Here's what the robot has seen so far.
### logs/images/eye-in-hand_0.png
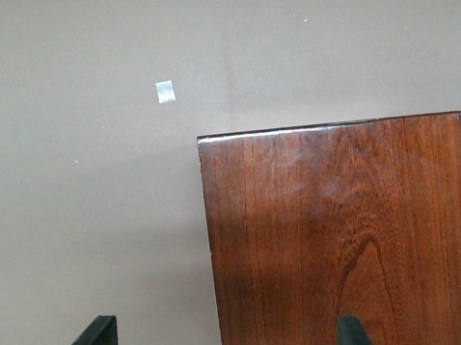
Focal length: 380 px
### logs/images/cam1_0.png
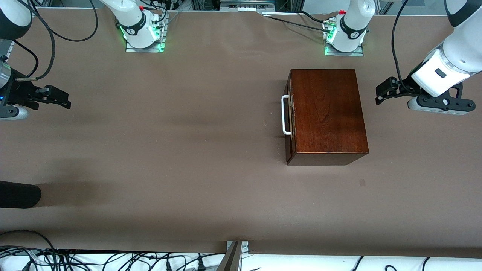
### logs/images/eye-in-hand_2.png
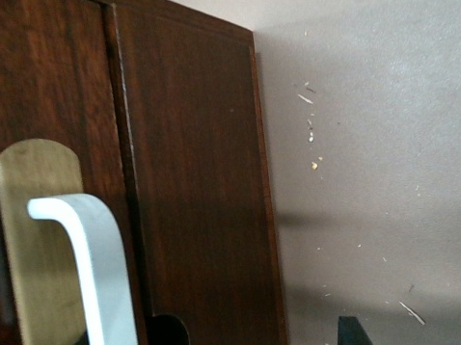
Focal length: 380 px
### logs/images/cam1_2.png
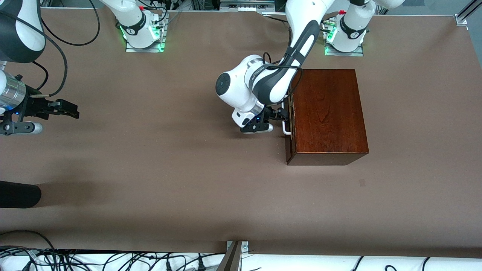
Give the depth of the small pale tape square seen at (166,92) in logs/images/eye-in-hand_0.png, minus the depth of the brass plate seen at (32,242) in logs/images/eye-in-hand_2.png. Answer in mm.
416
